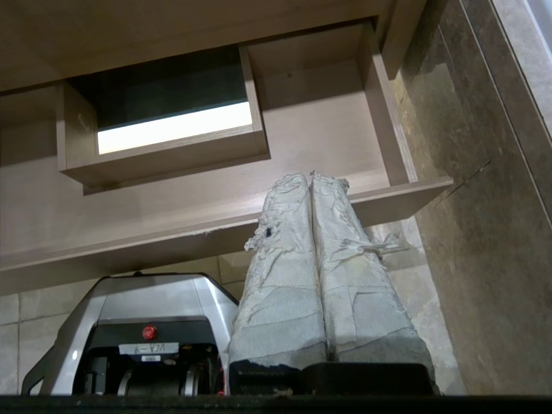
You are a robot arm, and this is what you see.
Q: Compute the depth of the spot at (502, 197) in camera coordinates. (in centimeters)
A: 58.1
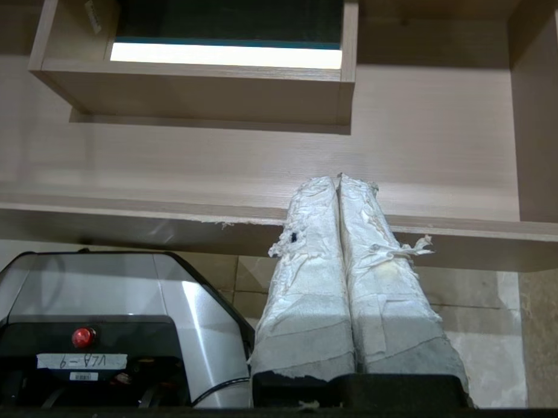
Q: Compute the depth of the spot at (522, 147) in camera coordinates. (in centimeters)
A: 51.3
